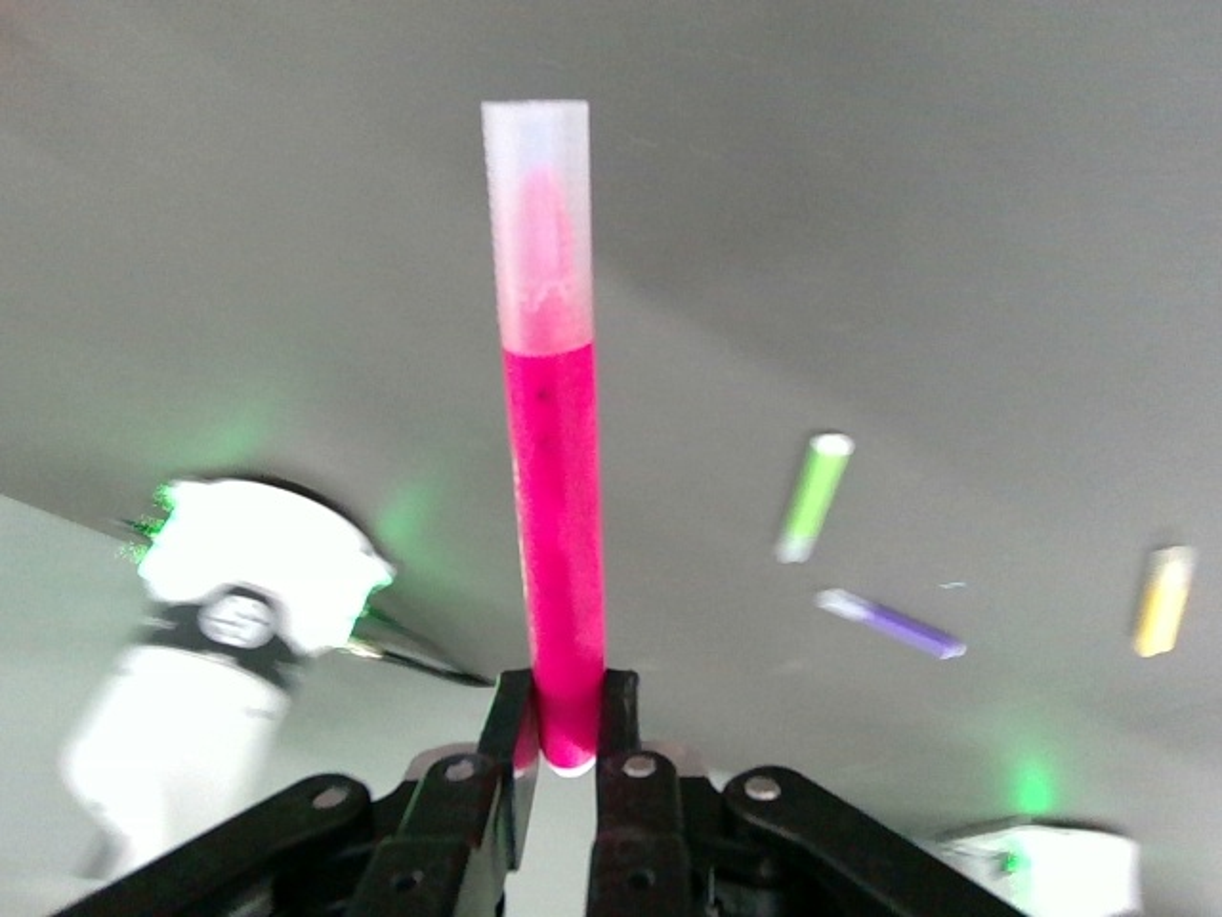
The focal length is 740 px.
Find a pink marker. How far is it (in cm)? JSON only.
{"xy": [537, 142], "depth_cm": 10.3}
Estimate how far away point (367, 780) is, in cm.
79.9
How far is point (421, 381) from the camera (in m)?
0.47
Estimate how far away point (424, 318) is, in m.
0.43
